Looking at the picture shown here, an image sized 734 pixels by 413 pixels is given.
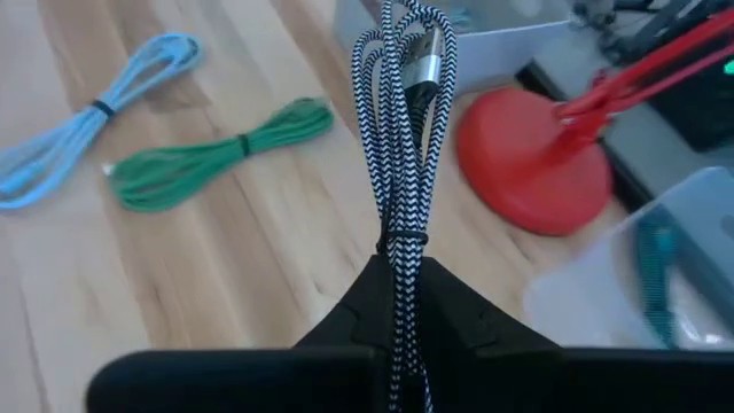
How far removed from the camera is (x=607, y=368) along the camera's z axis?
0.036 meters

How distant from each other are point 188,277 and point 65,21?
22.5 cm

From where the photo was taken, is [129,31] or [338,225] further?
[129,31]

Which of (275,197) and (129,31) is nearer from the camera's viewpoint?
(275,197)

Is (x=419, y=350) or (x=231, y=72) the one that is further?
(x=231, y=72)

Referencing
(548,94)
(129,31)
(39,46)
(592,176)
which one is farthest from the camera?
(548,94)

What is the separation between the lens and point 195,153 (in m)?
0.242

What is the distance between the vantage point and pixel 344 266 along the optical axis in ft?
0.811

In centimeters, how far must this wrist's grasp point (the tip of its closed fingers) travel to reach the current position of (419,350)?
2.5

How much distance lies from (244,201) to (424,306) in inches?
7.53

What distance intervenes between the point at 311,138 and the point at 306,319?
0.454 ft

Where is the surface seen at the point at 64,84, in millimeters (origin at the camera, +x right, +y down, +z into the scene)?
(-204, -84, 252)

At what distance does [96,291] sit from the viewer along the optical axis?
19.7 cm

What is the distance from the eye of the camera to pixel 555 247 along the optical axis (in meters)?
0.311

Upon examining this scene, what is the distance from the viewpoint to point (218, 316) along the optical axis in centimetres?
20.9

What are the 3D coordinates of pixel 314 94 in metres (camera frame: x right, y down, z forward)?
(-0.044, -0.096, 0.315)

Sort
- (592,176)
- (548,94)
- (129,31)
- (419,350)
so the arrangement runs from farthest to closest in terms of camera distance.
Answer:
(548,94) > (592,176) > (129,31) > (419,350)

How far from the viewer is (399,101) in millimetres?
106

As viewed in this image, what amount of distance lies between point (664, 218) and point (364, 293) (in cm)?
35.7

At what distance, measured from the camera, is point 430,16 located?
0.393 feet

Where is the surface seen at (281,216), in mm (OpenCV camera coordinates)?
(-57, 5, 251)

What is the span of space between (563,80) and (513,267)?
0.255 metres

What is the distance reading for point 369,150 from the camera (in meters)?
0.110

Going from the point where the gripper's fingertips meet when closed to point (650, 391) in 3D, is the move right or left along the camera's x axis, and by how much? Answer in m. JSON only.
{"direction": "right", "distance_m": 0.018}

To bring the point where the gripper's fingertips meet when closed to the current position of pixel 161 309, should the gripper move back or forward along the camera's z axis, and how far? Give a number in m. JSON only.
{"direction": "forward", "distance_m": 0.093}

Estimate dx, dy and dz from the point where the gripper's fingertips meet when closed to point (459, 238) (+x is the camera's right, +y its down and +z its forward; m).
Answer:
(0.059, 0.003, 0.177)

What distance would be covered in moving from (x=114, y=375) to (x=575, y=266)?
1.090ft
